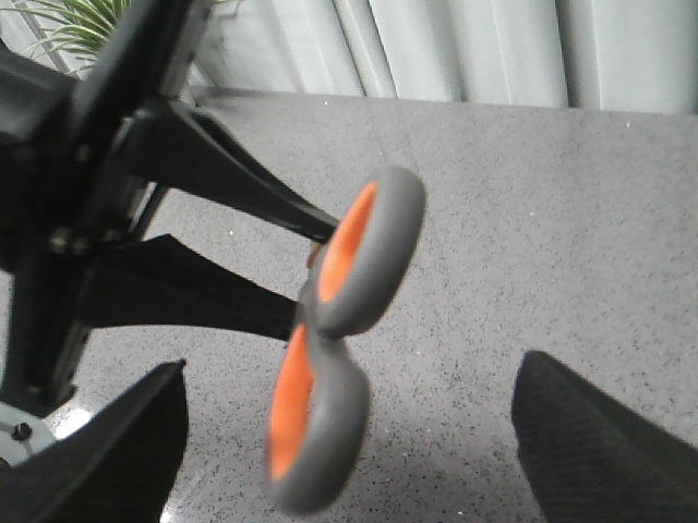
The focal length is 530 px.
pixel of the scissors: (327, 403)
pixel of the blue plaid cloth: no blue plaid cloth in this image
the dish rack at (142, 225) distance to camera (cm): no dish rack visible
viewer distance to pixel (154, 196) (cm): 18.2
